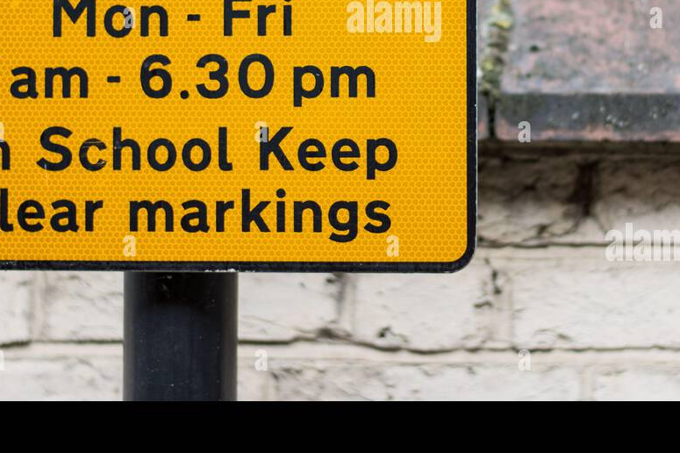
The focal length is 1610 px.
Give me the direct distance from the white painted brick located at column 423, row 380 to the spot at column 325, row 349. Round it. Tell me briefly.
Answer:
Best guess: 0.08 m.
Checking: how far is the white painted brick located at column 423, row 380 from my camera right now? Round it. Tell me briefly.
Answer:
The camera is 1.23 m from the white painted brick located at column 423, row 380.
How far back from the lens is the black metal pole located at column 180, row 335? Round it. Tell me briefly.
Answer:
The camera is 0.92 m from the black metal pole located at column 180, row 335.
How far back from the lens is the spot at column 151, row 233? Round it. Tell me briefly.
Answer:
The camera is 0.90 m from the spot at column 151, row 233.
